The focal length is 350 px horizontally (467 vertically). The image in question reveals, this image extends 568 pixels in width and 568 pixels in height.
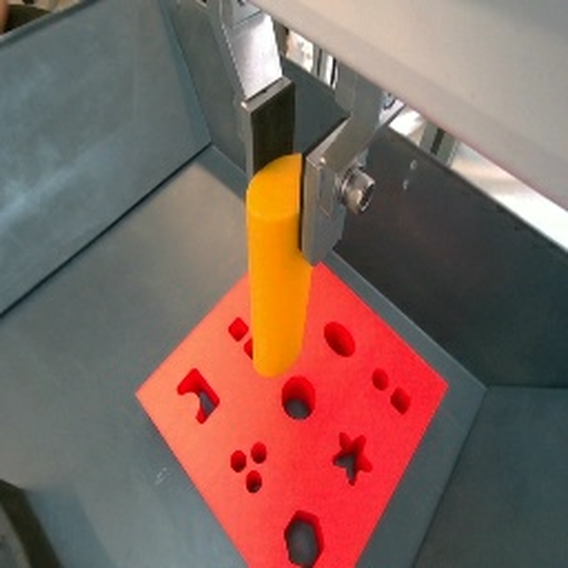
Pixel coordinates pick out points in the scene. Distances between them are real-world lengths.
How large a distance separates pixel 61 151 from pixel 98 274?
13.4 centimetres

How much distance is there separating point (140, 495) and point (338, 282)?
27.6 cm

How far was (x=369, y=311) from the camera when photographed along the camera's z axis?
39.7 centimetres

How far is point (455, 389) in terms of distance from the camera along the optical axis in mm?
413

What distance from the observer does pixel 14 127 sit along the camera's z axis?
1.437 ft

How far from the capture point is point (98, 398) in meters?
0.40

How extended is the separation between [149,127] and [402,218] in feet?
1.26

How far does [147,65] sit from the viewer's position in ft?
1.72

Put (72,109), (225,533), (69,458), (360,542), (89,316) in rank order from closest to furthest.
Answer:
1. (360,542)
2. (225,533)
3. (69,458)
4. (89,316)
5. (72,109)

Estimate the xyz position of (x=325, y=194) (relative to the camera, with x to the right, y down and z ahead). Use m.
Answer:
(0.017, -0.024, 0.121)

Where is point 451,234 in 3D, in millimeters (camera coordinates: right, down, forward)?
(189, -41, 374)

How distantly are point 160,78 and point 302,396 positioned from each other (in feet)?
1.38

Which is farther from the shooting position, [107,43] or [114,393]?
[107,43]

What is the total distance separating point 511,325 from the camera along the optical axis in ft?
1.20

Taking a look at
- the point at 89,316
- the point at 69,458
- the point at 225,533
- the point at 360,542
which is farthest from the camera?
the point at 89,316

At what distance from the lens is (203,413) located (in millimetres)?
358

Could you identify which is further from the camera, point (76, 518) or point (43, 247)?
point (43, 247)

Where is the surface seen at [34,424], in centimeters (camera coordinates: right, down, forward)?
(-26.9, 11.7, 38.0)

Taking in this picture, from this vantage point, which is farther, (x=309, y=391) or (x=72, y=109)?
(x=72, y=109)

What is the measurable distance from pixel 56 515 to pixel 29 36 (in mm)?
441

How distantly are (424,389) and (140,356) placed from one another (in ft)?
1.06

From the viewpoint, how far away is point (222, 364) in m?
0.36

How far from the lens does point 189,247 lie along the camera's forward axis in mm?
490
